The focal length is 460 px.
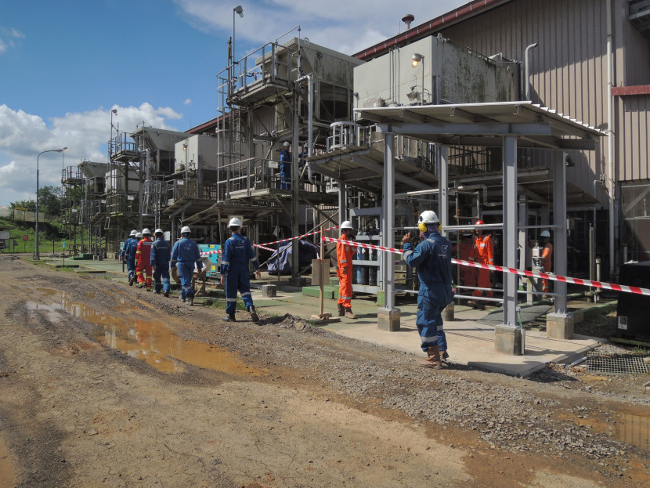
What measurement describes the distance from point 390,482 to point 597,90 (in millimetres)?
14015

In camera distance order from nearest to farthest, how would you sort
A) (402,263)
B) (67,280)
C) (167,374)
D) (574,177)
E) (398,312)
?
(167,374) < (398,312) < (402,263) < (574,177) < (67,280)

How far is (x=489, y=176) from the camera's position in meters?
10.5

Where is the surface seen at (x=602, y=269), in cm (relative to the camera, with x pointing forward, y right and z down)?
(1329, 805, 73)

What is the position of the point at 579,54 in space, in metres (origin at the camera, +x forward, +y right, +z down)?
(13.77, 7.66, -5.69)

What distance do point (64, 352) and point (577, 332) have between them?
8722mm

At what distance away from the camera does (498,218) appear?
1330 cm

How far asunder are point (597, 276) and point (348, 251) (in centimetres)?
693

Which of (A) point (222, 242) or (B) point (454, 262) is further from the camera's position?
(A) point (222, 242)

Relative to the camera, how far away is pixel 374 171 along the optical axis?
447 inches

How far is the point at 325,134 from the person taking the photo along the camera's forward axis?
18.2 metres

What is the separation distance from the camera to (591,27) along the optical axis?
13539 mm

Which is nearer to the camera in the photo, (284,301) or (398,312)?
(398,312)

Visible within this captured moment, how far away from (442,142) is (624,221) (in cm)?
764

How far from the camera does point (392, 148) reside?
823 centimetres

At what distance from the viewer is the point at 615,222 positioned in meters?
12.9

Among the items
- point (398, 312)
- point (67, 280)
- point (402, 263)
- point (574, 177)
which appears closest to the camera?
point (398, 312)

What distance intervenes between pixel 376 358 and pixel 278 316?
3.50 meters

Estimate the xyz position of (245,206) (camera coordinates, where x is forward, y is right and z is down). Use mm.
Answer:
(14594, -2530, -1196)

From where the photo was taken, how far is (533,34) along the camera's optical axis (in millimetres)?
14898

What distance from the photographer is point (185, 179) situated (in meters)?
22.8

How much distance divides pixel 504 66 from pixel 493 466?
14.6 meters

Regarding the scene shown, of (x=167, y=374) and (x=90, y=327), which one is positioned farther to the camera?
(x=90, y=327)
